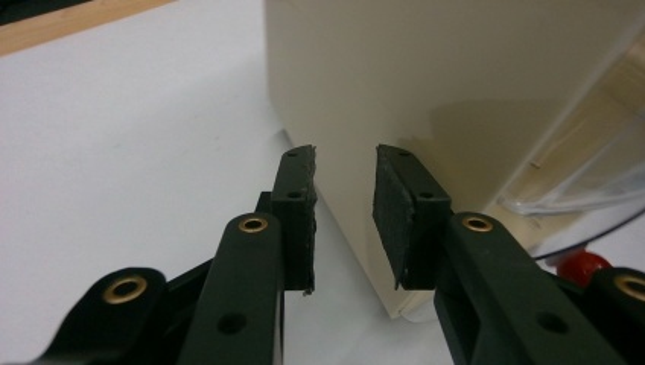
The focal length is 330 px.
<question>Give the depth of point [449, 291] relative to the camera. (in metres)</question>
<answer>Close to 0.079 m.</answer>
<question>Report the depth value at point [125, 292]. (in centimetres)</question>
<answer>Roughly 6.2 cm.</answer>
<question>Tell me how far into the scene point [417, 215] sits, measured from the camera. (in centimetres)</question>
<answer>Roughly 8.1 cm.</answer>
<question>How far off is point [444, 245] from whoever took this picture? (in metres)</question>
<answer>That's 0.079 m.</answer>
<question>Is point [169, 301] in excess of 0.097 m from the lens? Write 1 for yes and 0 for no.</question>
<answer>0</answer>
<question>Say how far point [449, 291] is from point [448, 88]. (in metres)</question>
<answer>Approximately 0.053 m.</answer>
